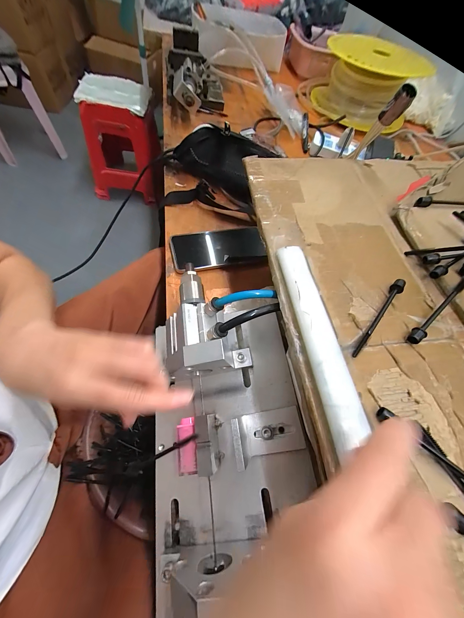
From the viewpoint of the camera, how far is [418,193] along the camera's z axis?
0.272 metres

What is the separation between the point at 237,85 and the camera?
0.708m

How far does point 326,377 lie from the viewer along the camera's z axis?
162 mm

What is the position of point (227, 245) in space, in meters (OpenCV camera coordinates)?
(-0.008, -0.113, 0.405)

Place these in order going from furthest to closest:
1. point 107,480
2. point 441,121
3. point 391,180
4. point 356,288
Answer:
point 441,121, point 107,480, point 391,180, point 356,288

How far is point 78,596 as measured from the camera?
0.895 ft

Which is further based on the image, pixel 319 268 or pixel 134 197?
pixel 134 197

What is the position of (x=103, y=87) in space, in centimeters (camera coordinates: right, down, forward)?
(-62.9, -108.7, 111.3)

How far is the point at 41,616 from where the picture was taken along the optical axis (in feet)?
0.836

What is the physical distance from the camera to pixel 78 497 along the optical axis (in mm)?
343

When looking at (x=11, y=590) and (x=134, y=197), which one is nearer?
(x=11, y=590)

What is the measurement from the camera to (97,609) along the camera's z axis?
278 millimetres

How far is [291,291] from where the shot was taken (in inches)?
7.83

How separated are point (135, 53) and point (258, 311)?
2447 millimetres

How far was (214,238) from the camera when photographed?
398mm

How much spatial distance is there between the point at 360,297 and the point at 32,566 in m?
0.496

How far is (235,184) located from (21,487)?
560 mm

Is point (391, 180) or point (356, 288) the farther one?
point (391, 180)

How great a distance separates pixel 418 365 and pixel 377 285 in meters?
0.079

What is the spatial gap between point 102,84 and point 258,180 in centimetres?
143.9

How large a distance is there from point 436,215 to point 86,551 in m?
0.614

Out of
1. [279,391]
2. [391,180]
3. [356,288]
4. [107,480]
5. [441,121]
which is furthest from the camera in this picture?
[441,121]

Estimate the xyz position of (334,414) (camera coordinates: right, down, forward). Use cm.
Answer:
(6.9, 7.1, 15.3)
